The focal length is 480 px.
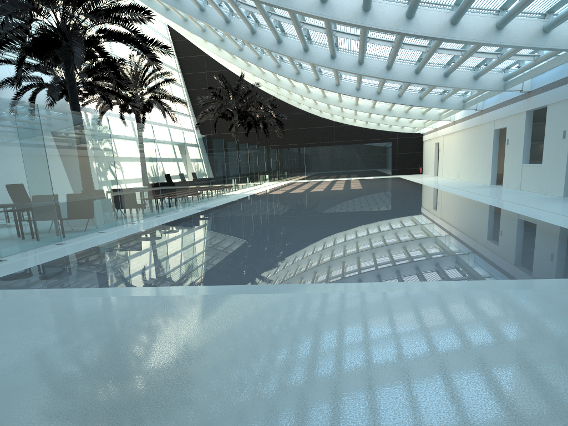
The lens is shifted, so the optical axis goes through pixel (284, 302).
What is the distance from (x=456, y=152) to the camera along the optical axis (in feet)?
89.9

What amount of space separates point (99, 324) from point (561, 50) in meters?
11.3

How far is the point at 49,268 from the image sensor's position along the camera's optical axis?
7.35 meters

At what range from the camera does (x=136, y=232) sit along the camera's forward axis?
11.2 meters

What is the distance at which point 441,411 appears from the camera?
250cm

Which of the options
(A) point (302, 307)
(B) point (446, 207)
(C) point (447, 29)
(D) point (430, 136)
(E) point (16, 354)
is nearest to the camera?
(E) point (16, 354)

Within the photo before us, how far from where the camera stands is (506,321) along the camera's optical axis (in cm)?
378

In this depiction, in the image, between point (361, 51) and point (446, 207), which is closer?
point (446, 207)

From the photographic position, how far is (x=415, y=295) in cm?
465

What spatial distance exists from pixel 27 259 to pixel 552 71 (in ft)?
48.8

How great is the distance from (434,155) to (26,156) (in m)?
30.8

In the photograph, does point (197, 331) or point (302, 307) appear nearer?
point (197, 331)

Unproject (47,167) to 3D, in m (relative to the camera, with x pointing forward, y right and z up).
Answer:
(9.57, -4.67, 2.69)

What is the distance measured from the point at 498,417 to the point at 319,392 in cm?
94

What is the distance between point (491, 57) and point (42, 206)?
39.7 ft

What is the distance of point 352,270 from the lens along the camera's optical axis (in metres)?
6.08

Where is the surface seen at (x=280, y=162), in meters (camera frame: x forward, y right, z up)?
(40.42, -0.25, 11.76)

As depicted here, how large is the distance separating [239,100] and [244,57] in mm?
8347

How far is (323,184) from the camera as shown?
32.0 metres

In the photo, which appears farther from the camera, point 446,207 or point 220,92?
point 220,92

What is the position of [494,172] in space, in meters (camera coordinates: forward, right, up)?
(20.59, 8.96, 5.54)

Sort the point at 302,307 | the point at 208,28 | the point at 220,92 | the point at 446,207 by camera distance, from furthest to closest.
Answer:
the point at 220,92
the point at 208,28
the point at 446,207
the point at 302,307

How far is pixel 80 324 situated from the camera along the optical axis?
4.32 m
